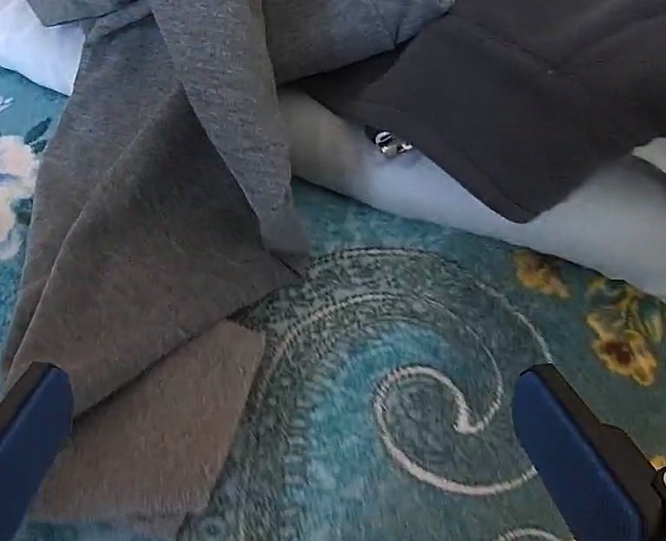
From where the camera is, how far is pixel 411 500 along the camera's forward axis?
0.581ft

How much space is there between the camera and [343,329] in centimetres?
21.7

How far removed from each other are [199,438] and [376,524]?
0.07m

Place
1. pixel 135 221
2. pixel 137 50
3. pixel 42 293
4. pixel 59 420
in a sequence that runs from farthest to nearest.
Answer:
pixel 137 50
pixel 135 221
pixel 42 293
pixel 59 420

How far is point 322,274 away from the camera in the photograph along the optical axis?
0.23 metres

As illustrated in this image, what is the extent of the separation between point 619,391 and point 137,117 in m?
0.25

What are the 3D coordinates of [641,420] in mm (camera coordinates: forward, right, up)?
(198, 135, -68)

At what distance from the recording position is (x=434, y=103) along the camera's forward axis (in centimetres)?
19.5

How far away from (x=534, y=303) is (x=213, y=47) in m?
0.17

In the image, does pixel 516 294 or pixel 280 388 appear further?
pixel 516 294

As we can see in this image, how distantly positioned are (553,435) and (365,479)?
0.332ft

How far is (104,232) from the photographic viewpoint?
0.19 meters

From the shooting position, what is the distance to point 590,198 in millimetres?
208

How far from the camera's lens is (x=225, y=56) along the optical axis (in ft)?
0.52

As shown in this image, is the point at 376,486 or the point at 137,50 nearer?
the point at 376,486

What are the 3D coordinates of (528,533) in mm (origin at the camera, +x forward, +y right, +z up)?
(170, 73, -98)

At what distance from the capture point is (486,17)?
18.9cm

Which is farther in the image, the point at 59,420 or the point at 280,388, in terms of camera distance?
the point at 280,388

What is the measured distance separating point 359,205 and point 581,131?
0.380ft

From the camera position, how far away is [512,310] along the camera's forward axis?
0.23 metres

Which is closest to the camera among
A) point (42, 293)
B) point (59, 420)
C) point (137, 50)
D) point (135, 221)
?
point (59, 420)

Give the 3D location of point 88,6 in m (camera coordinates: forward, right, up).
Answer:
(0.216, -0.118, 0.127)

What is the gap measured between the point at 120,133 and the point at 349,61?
109mm
